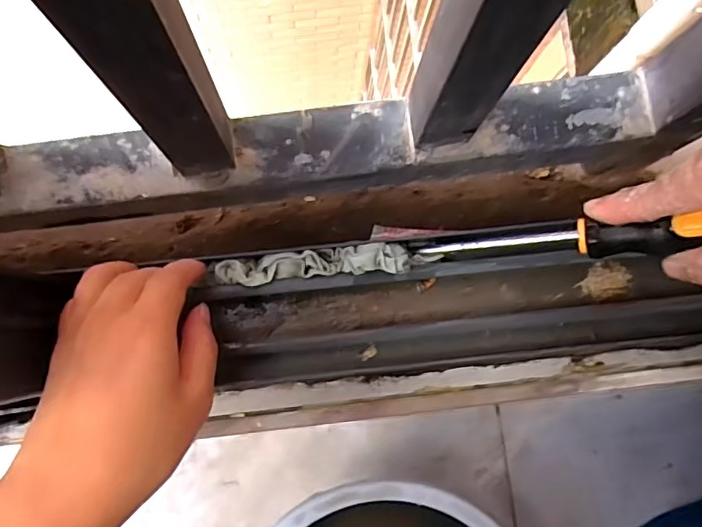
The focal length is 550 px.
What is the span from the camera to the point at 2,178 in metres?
0.287

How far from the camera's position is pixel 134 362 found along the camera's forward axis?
0.740 feet

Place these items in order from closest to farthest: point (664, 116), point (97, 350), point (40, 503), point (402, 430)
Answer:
1. point (40, 503)
2. point (97, 350)
3. point (664, 116)
4. point (402, 430)

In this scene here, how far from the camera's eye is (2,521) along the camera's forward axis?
0.201m

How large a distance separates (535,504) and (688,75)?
371mm

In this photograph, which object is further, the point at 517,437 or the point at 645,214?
the point at 517,437

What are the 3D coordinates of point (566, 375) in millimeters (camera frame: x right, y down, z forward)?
(144, 75, 374)

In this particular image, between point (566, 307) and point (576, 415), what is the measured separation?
0.720ft

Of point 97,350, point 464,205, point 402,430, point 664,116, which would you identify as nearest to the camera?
point 97,350

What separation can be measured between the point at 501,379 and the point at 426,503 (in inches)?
4.33

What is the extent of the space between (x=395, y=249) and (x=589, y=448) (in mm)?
319

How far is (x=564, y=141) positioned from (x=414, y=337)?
0.137 metres

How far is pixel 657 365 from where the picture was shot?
37.8 centimetres

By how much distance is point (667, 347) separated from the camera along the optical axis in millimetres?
385

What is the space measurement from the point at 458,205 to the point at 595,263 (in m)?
0.090

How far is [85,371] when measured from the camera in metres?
0.226

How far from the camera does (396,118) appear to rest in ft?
0.989

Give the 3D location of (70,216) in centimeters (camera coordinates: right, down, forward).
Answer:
(-15.2, -2.5, 29.0)

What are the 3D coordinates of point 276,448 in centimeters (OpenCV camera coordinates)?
(-6.6, 16.4, 48.4)

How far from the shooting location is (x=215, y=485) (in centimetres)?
47.2

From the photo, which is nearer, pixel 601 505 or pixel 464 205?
pixel 464 205

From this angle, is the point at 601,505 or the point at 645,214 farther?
the point at 601,505

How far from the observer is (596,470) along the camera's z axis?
497 millimetres
